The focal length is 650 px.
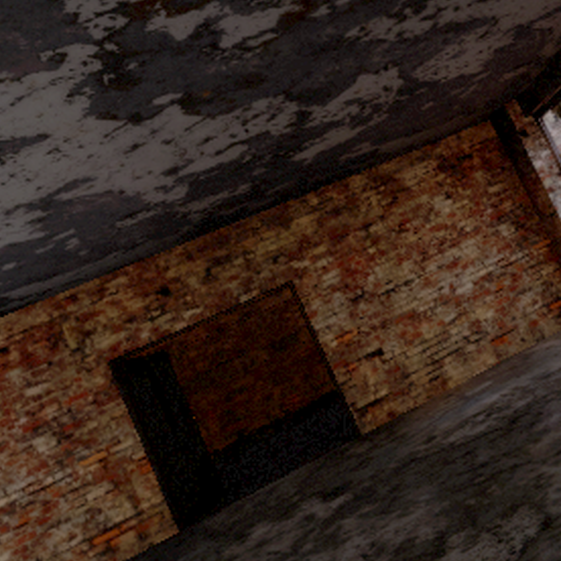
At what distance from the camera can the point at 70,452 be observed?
8.51m

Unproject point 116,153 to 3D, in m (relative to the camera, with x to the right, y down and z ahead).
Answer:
(-1.15, -0.96, 5.12)

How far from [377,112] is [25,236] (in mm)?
3419

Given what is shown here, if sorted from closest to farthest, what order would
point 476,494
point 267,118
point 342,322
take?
point 476,494 < point 267,118 < point 342,322

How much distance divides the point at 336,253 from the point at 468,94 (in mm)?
2769

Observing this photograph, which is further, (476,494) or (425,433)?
(425,433)

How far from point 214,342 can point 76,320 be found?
9044mm

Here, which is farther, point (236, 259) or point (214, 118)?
point (236, 259)

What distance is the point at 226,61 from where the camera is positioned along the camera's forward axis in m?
4.31

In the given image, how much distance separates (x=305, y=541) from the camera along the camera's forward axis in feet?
16.8

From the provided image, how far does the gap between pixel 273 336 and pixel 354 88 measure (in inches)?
489

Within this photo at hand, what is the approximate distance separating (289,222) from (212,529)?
3.78m

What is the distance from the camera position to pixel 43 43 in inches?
136

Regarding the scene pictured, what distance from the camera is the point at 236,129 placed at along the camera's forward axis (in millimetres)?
5552

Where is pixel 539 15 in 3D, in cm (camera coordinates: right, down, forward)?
(243, -250, 559)

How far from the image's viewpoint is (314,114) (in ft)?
19.4

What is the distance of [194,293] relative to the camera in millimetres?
8736

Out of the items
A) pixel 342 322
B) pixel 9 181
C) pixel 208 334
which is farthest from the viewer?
pixel 208 334

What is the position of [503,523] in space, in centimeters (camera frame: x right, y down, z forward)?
(122, 131, 344)

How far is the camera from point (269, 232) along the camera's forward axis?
8831mm

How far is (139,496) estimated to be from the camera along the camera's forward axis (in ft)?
27.7

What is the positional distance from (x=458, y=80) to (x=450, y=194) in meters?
2.55
